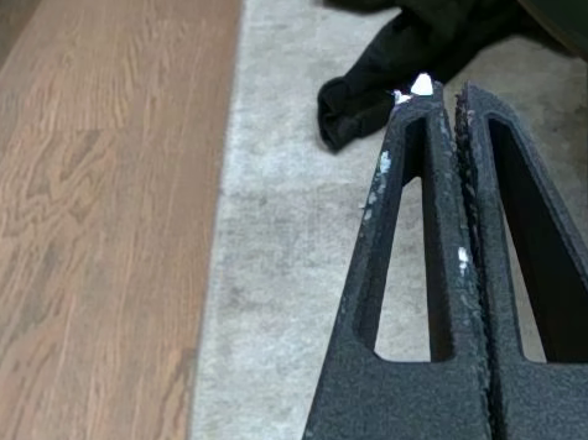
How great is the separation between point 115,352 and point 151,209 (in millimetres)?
217

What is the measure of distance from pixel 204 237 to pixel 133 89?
349mm

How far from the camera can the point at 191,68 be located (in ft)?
4.211

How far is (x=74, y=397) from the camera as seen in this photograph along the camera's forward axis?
89.2 cm

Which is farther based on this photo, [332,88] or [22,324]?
[332,88]

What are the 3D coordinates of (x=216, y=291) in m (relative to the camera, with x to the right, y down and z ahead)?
(-0.089, 0.081, 0.968)

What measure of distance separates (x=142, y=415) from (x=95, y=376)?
7.7cm

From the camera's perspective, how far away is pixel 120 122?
1.204 m

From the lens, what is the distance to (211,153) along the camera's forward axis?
113.6cm

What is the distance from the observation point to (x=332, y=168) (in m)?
1.089

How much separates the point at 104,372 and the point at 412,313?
0.337 meters

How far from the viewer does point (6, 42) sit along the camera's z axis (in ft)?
4.526

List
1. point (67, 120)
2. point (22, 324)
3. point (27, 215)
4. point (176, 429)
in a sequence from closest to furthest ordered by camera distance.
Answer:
point (176, 429)
point (22, 324)
point (27, 215)
point (67, 120)

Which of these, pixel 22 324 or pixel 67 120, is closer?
pixel 22 324

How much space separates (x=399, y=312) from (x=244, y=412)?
7.55 inches

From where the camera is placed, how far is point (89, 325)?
957 millimetres

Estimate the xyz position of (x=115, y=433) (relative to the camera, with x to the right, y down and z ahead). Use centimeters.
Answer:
(-17.7, 21.3, 85.9)

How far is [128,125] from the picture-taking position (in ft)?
3.928

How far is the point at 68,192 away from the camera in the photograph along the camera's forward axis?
3.647 feet

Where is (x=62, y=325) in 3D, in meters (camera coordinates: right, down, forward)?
(-0.260, 0.117, 0.961)

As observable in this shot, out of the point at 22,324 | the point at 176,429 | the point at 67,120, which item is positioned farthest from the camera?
the point at 67,120

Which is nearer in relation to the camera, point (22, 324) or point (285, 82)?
point (22, 324)

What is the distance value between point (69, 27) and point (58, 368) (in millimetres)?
694
